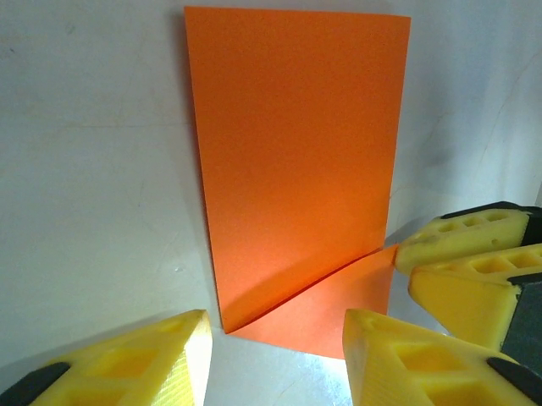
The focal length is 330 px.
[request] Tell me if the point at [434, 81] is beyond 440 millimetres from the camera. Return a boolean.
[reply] false
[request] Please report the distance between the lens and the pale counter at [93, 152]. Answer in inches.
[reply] around 2.9 inches
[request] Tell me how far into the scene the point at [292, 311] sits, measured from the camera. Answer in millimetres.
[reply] around 144 millimetres
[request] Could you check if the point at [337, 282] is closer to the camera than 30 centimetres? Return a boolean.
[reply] true
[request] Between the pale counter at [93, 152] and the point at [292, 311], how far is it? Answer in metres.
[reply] around 0.103 metres
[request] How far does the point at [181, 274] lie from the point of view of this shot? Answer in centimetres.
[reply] around 10.0 centimetres
